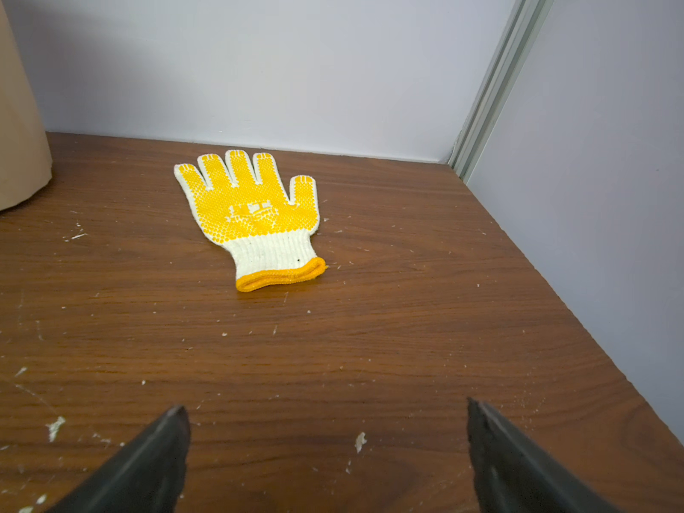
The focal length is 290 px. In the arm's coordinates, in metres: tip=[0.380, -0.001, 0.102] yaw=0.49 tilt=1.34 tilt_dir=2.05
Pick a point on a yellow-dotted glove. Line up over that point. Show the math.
Yellow-dotted glove: pixel (262, 225)
Spot straight below the gripper: (308, 495)
Error right in the picture ≈ -0.054 m
Error up in the picture ≈ 0.193 m
Picture right, in the arm's axes = (cos(yaw), sin(yaw)) = (cos(0.49), sin(0.49)) = (0.882, 0.471)
Picture up, in the arm's axes = (-sin(yaw), cos(yaw)) = (-0.471, 0.882)
Move = error right · picture right + error up · picture up = -0.054 · (0.882, 0.471) + 0.193 · (-0.471, 0.882) = (-0.139, 0.145) m
Goal = tip + move = (0.380, -0.001) + (-0.139, 0.145) = (0.241, 0.144) m
Distance to move = √((-0.139)² + 0.145²) = 0.201 m
Already lined up (within 0.02 m)? 0.201 ≥ 0.02, so no
